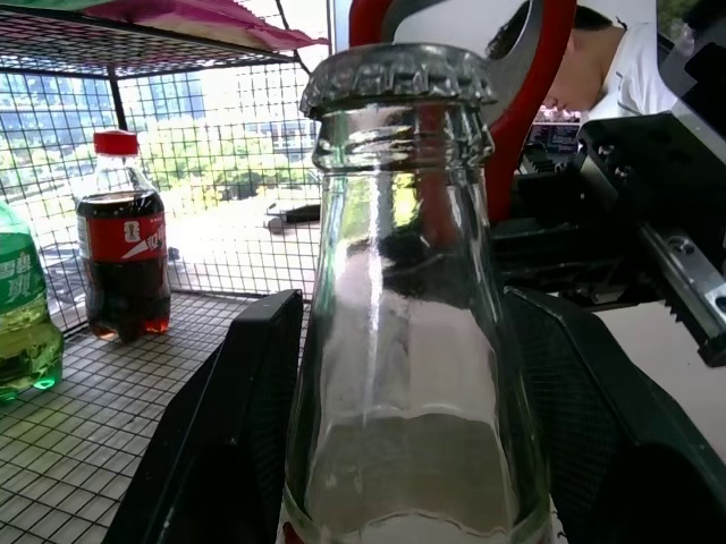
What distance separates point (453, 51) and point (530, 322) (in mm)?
50

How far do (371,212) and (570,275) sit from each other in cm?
7.8

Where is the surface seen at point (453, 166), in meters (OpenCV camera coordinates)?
(0.015, -0.018, 0.076)

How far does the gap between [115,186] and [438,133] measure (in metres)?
0.328

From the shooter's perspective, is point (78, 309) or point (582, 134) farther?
point (78, 309)

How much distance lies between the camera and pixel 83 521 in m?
0.201

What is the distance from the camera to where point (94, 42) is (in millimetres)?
271

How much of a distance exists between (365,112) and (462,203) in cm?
2.2

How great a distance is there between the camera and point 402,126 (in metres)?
0.073

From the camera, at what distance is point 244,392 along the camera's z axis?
6.3cm

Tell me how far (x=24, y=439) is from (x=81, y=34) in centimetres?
23.3

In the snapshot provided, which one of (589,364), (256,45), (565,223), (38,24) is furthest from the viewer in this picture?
(256,45)

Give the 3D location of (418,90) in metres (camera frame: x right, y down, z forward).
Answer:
(0.009, -0.029, 0.071)

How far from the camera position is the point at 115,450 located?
24.5 centimetres

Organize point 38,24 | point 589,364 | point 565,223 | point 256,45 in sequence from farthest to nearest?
1. point 256,45
2. point 38,24
3. point 565,223
4. point 589,364

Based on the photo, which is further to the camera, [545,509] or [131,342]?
[131,342]

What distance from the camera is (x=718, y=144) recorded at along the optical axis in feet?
0.407

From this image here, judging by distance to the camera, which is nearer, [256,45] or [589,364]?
[589,364]

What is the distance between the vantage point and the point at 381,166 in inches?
2.96

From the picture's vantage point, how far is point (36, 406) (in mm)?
282

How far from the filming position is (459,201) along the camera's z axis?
7.8cm

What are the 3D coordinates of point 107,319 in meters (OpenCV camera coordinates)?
(-0.202, 0.038, 0.352)
